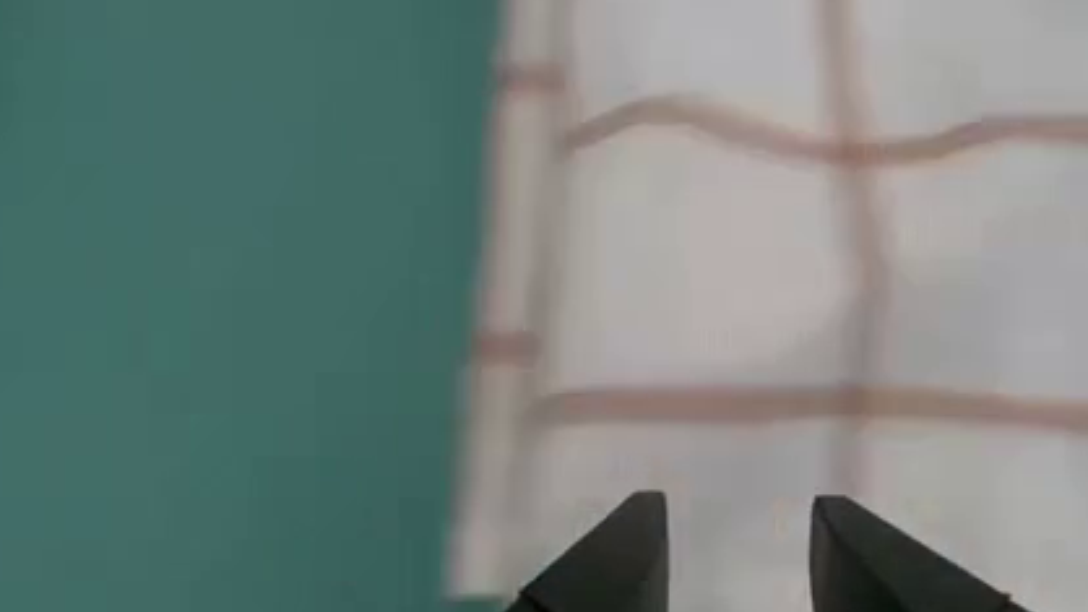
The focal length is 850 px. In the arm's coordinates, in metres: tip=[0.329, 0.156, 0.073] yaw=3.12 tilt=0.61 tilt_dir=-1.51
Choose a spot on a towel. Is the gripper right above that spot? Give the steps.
Towel: pixel (987, 279)
Where the gripper would land: (721, 555)
Error right in the image ≈ 0.060 m
Error up in the image ≈ 0.060 m
Image right, in the arm's axes = (cos(yaw), sin(yaw)) = (cos(3.12), sin(3.12)) = (-1.000, 0.022)
Image up, in the arm's axes = (-sin(yaw), cos(yaw)) = (-0.022, -1.000)
Move = error right × image right + error up × image up = 0.060 × (-1.000, 0.022) + 0.060 × (-0.022, -1.000) = (-0.061, -0.059) m
Goal = tip + move = (0.329, 0.156) + (-0.061, -0.059) = (0.268, 0.097) m
Distance to move = √((-0.061)² + (-0.059)²) = 0.085 m
Lined up (within 0.02 m)? 0.085 ≥ 0.02, so no
